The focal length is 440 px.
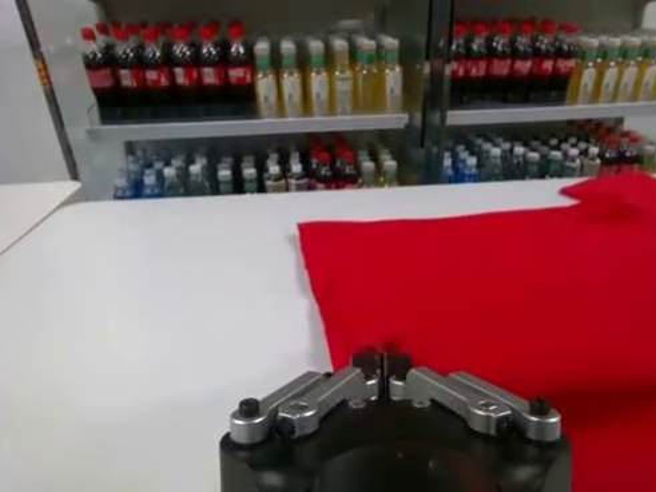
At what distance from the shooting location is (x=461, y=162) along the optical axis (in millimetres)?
1399

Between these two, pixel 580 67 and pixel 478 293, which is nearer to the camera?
pixel 478 293

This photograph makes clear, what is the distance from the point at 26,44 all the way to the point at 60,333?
5.910ft

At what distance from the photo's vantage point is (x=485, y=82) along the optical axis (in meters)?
1.29

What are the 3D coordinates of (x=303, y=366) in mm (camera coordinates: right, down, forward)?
(-15, 76, 278)

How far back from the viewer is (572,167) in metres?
1.39

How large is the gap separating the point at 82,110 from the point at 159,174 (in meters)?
0.25

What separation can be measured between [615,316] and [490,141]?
132.5 centimetres

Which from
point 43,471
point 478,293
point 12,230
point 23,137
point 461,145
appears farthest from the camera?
point 23,137

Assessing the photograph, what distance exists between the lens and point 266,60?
1.20 metres

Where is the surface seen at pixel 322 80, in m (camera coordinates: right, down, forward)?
(-0.013, -0.457, 1.231)

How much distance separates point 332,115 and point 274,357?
1.09 m

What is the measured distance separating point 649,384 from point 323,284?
0.23 m

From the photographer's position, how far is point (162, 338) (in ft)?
1.01

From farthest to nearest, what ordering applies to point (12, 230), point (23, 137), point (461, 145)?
point (23, 137) → point (461, 145) → point (12, 230)

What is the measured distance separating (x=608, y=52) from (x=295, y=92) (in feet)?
3.12

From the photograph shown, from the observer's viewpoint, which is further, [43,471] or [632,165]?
[632,165]

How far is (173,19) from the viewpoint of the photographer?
138.7cm

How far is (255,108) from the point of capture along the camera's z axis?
1259 millimetres

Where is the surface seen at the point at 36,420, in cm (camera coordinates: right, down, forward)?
(-16.2, 9.7, 25.1)

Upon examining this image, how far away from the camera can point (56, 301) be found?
353mm

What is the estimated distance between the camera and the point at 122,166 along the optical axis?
1.46 meters

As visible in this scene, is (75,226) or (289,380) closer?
(289,380)
